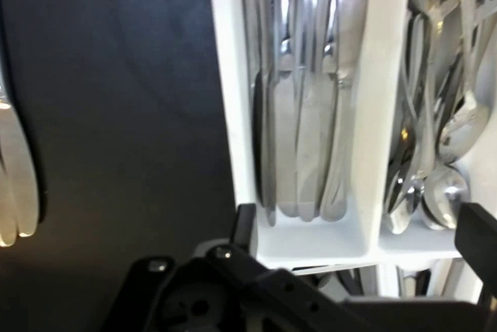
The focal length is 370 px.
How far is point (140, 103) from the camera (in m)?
0.254
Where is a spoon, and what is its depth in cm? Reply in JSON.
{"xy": [446, 192], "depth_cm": 28.6}
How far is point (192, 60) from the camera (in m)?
0.244
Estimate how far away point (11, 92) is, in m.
0.244
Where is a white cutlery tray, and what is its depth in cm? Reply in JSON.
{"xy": [300, 244], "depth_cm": 28.9}
